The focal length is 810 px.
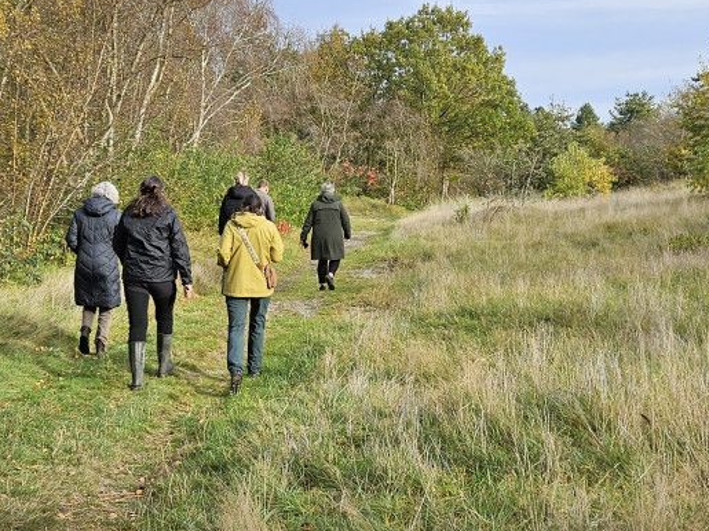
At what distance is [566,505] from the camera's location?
4.05 meters

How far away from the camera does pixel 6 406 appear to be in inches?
248

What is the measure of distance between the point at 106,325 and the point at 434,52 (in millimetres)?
38633

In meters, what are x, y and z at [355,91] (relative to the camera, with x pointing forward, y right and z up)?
(44.63, -0.07, 9.39)

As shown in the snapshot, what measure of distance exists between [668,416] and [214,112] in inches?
825

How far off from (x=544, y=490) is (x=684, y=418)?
1398 millimetres

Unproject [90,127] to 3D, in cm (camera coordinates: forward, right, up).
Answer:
(1317, -443, 232)

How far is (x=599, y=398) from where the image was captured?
563cm

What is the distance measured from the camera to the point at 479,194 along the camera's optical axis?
48712 millimetres

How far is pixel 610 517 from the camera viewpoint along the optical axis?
3.93 metres

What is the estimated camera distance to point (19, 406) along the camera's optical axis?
6310 millimetres

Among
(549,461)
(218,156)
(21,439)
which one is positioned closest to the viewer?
(549,461)

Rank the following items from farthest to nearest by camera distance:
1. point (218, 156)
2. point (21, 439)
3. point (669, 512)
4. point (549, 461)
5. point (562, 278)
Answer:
point (218, 156), point (562, 278), point (21, 439), point (549, 461), point (669, 512)

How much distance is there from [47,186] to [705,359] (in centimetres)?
948

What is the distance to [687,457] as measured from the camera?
4.75m

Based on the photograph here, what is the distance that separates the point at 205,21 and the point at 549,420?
1955 cm

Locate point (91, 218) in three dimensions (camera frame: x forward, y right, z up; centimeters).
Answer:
(809, -272, 50)

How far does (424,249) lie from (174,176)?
19.4 feet

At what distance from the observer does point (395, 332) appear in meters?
8.84

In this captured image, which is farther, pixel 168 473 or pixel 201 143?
pixel 201 143

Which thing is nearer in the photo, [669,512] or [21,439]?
[669,512]

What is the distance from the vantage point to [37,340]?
8.53 m

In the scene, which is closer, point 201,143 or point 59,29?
point 59,29
